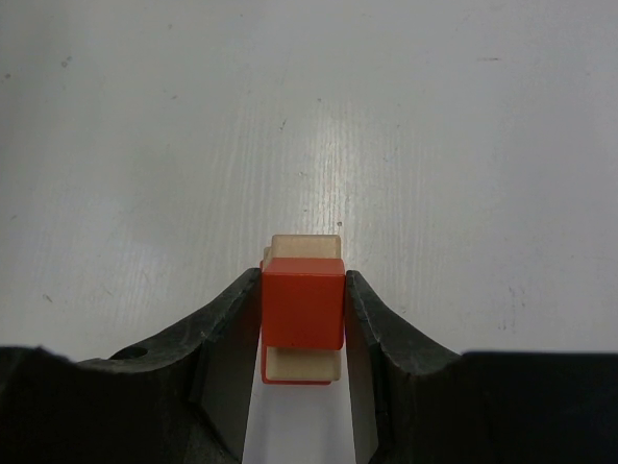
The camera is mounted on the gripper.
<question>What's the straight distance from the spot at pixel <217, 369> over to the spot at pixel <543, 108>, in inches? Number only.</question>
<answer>11.1</answer>
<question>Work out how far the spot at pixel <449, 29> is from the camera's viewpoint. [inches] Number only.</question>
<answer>11.4</answer>
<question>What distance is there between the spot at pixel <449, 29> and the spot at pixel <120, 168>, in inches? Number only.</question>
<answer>9.7</answer>
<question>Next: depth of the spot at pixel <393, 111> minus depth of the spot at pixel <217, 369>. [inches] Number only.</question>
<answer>7.5</answer>
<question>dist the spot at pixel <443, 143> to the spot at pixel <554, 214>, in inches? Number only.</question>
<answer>3.3</answer>
